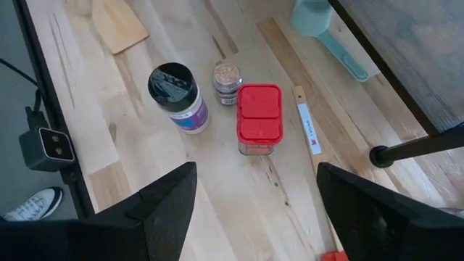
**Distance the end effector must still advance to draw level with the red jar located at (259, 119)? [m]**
0.137m

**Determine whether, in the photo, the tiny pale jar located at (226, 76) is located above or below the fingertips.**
Above

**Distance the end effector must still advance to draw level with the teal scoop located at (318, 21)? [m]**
0.276m

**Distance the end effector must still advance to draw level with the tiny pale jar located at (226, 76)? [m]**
0.191m

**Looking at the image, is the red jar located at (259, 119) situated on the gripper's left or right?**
Right

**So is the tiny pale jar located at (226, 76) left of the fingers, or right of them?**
Left

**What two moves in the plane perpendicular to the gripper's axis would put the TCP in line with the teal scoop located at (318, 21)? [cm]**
Right by 10.8cm and up by 8.7cm

